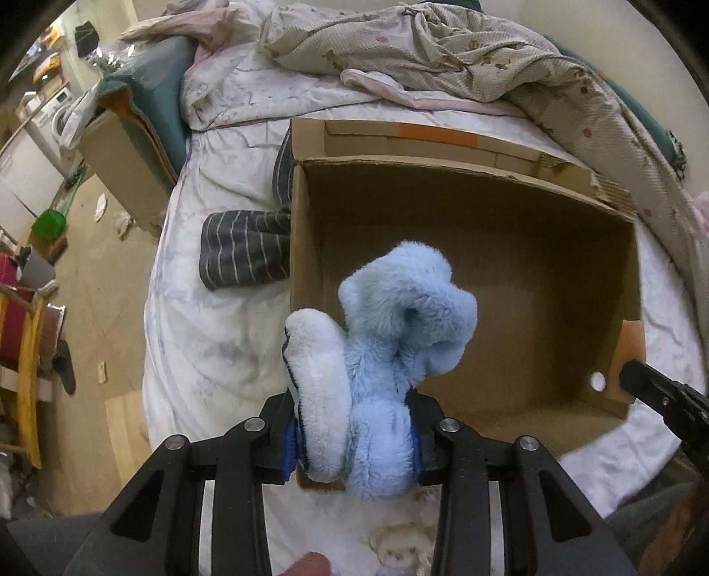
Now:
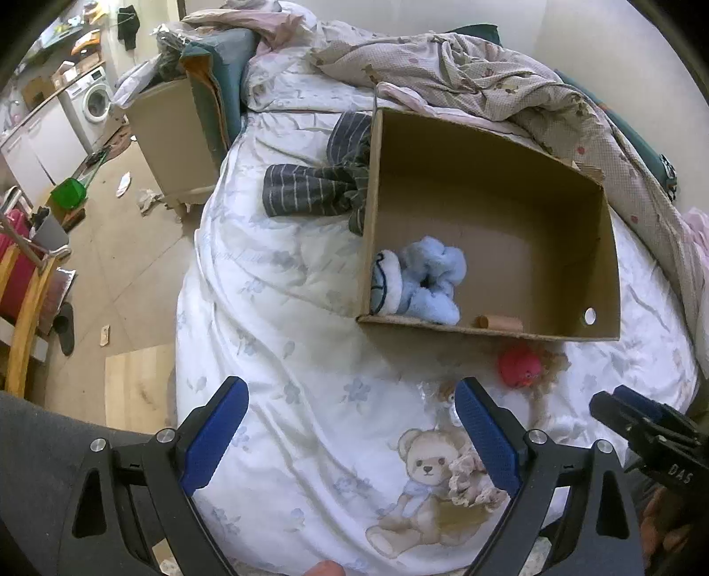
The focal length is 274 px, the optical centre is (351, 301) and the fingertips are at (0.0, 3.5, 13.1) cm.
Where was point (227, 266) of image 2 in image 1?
[178, 360]
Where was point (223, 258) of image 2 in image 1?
[172, 348]
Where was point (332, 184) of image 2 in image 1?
[276, 240]
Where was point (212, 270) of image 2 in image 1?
[162, 366]
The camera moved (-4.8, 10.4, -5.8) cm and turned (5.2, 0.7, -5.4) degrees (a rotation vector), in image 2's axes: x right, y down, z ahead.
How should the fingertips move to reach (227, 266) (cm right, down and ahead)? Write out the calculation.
In image 1: (178, 360)
Lens distortion: too large to triangulate
Estimated depth ≈ 28.5 cm
Right of the camera ≈ -14.0 cm
Down from the camera ≈ -4.0 cm
Offset = (right, down, depth) − fingertips = (-14.0, -4.0, 28.5) − (0.0, 3.5, 13.1) = (-14.0, -7.5, 15.4) cm
If I closed now, would that point be between the fingertips? no
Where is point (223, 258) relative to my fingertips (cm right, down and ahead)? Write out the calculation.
In image 1: (172, 348)
Lens distortion: too large to triangulate
Estimated depth ≈ 29.0 cm
Right of the camera ≈ -14.8 cm
Down from the camera ≈ -5.1 cm
Offset = (right, down, depth) − fingertips = (-14.8, -5.1, 29.0) − (0.0, 3.5, 13.1) = (-14.8, -8.6, 15.9) cm
If I closed now, would that point be between the fingertips? no
